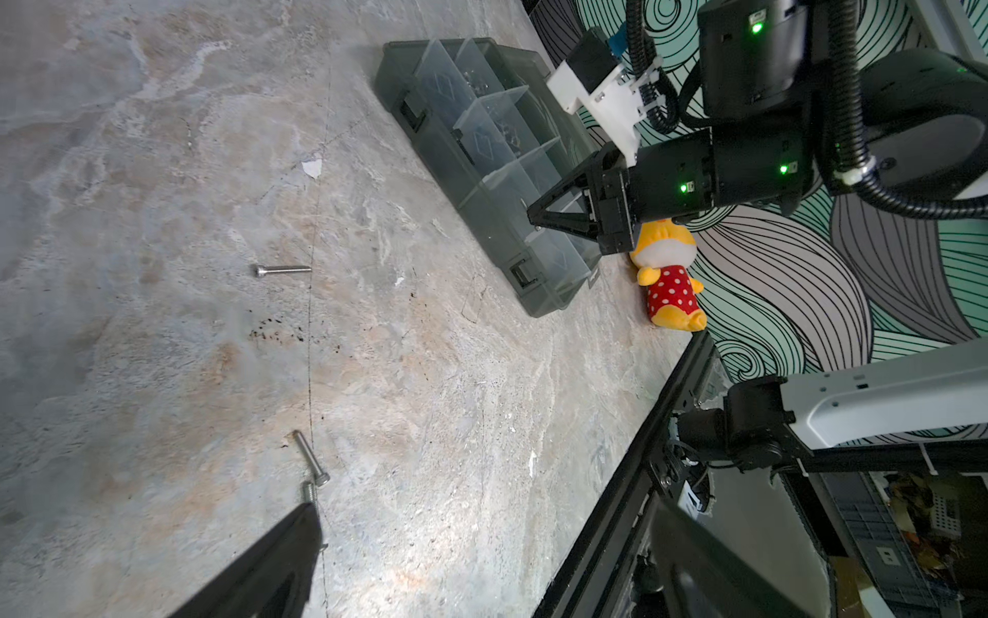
sideways offset of the lone screw at x=282, y=269 from fingertips: Left: 14.7cm
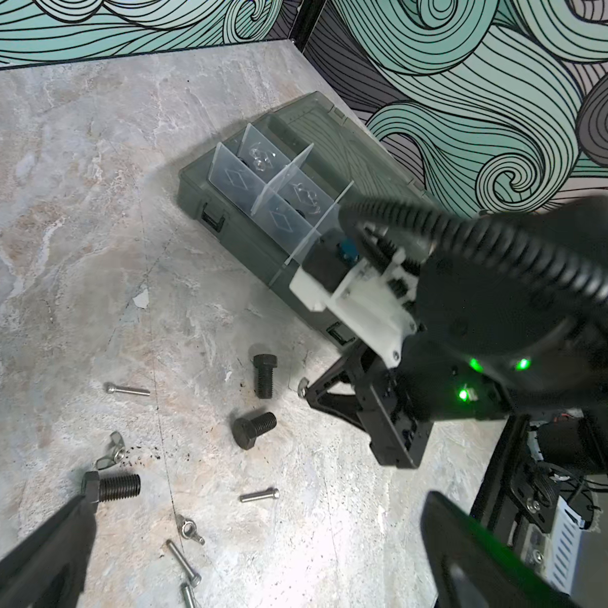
sideways offset of the box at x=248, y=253 from fingertips: Left: 1.4cm
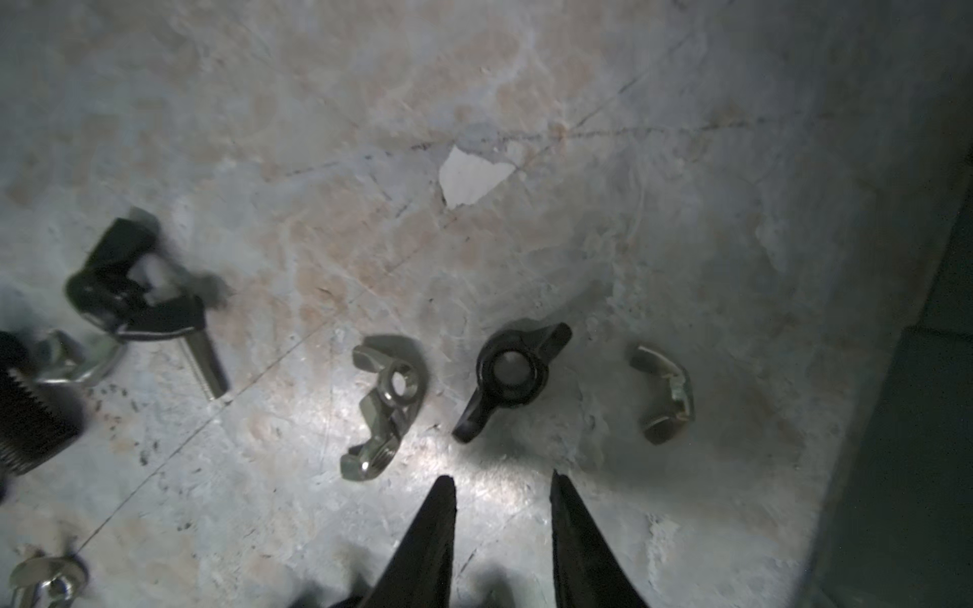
sideways offset of the black wing nut at x=513, y=376 from fingertips: Right: 0.6cm
